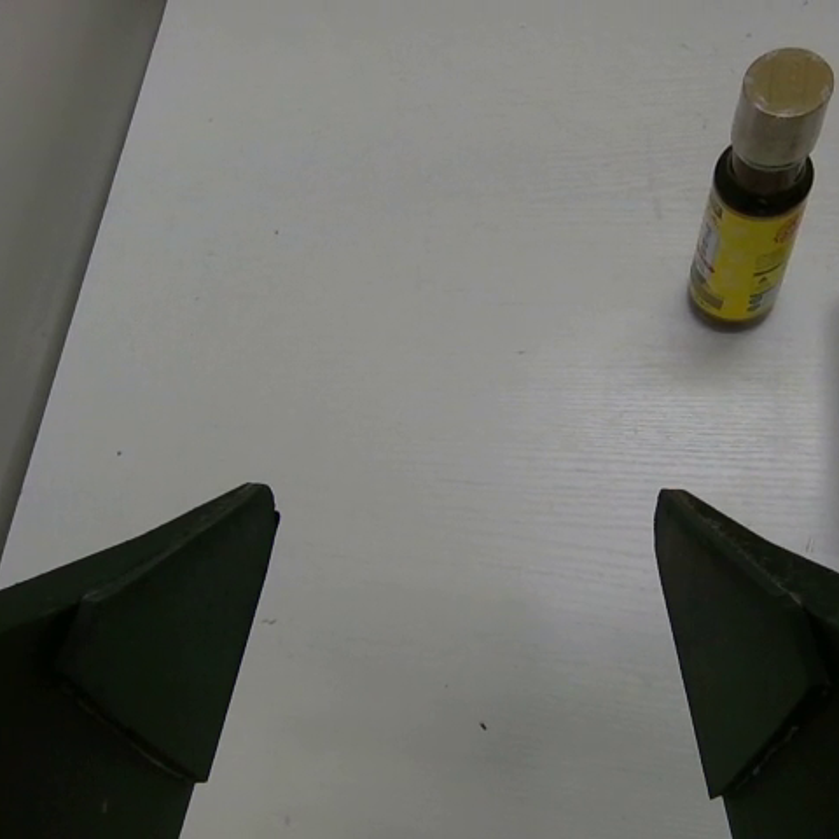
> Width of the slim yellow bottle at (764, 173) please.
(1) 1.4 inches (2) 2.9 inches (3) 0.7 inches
1
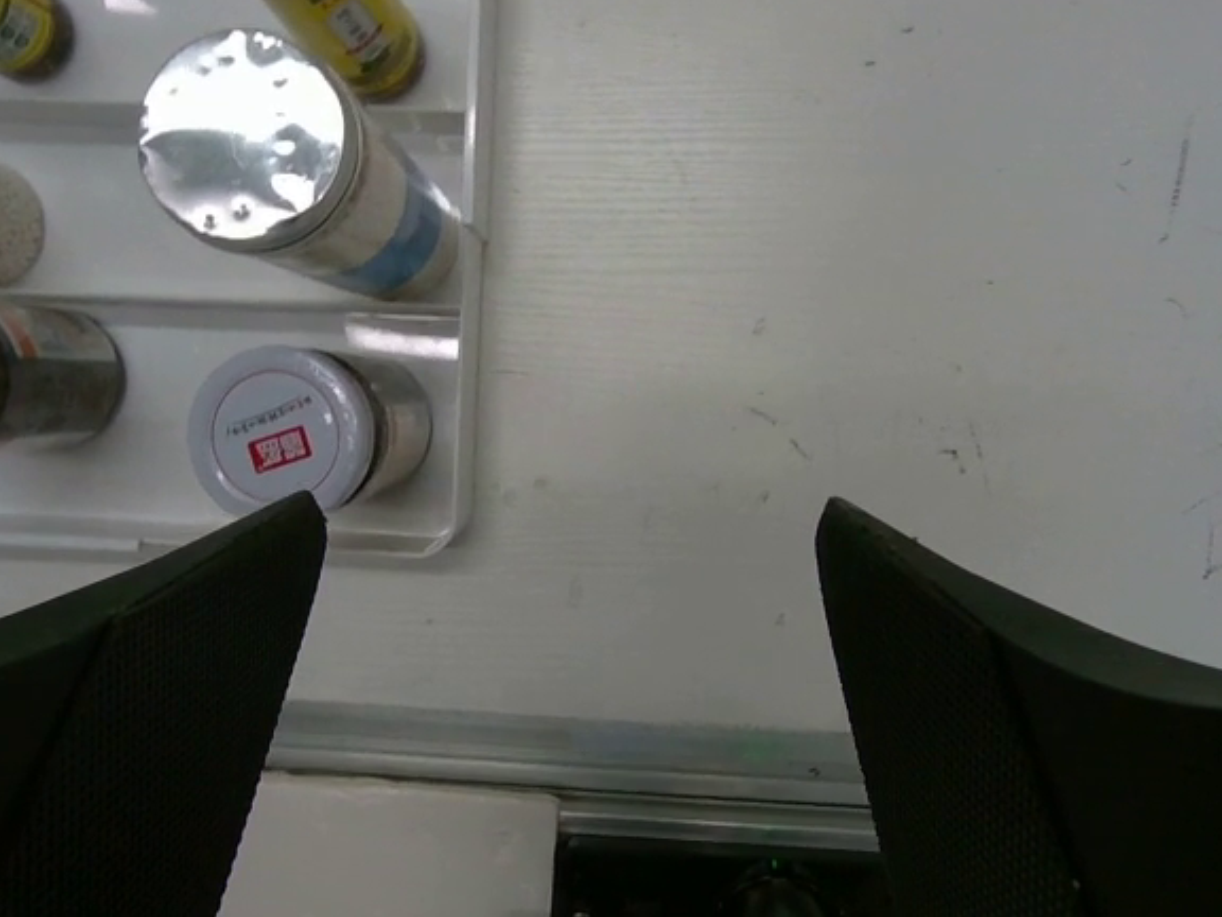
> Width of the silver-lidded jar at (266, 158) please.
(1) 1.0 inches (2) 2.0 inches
2
